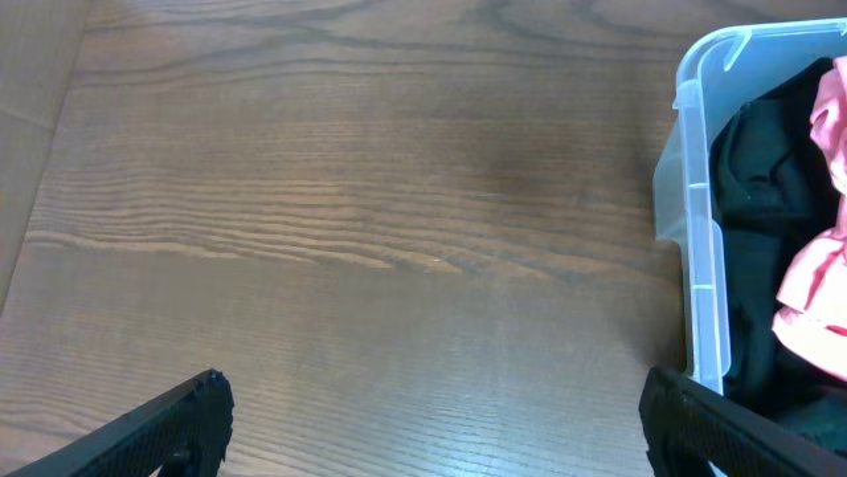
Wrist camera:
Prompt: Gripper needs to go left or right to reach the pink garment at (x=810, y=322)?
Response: Right

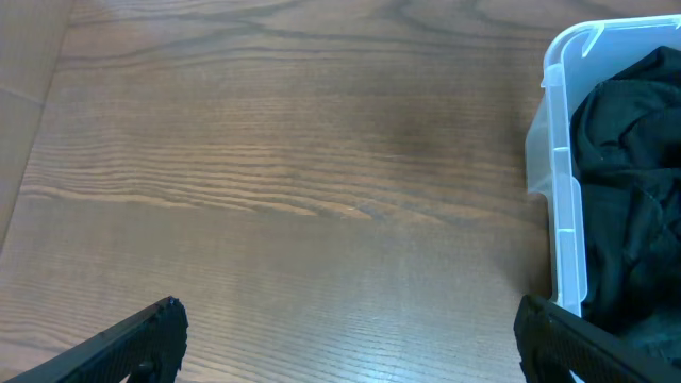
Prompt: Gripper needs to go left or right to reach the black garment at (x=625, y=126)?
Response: Right

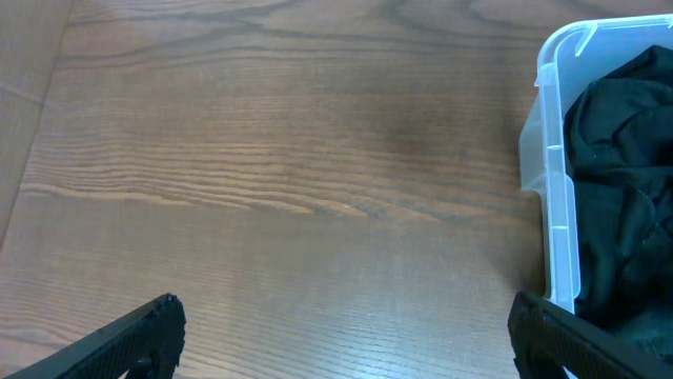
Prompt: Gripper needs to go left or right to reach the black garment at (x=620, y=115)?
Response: Right

